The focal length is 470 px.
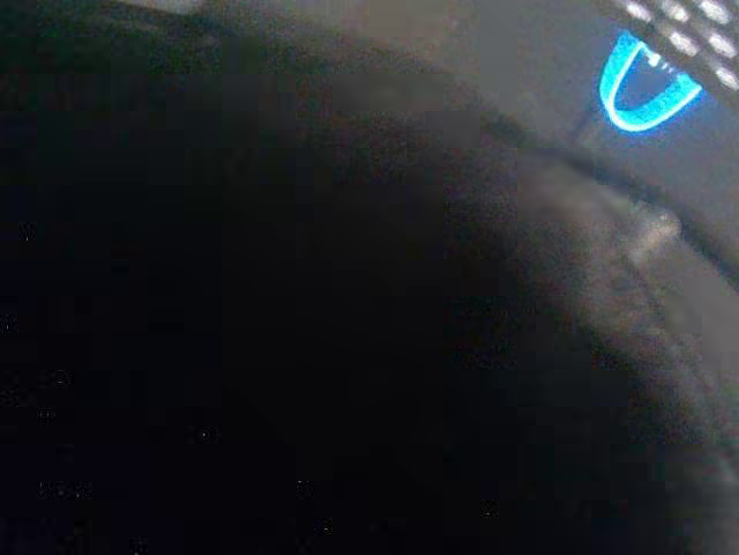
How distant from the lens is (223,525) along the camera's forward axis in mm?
70

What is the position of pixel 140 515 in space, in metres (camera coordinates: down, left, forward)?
(0.033, 0.031, 0.063)

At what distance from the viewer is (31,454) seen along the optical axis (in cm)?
6.4

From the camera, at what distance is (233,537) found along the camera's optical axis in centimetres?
8.1

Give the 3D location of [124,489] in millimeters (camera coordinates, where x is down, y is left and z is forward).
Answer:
(30, 34, 64)

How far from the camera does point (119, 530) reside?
0.201 feet

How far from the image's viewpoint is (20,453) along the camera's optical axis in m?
0.090

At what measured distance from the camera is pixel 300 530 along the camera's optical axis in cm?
7.6

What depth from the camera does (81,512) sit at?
0.060 meters

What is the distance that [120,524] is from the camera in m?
0.061

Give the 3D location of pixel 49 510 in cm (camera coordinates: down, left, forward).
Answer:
(3.0, 4.0, 5.9)

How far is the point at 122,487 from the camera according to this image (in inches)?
2.52
